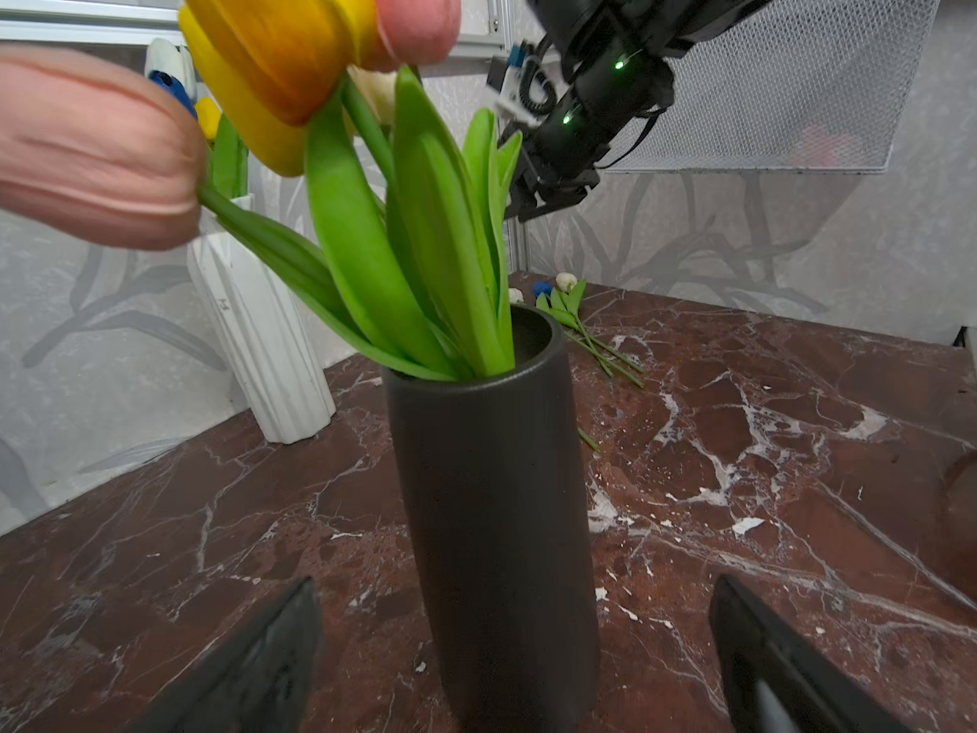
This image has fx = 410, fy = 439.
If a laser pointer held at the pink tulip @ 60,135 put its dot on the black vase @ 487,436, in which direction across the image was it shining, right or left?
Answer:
right
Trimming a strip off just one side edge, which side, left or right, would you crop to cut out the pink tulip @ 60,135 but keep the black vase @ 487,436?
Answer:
left
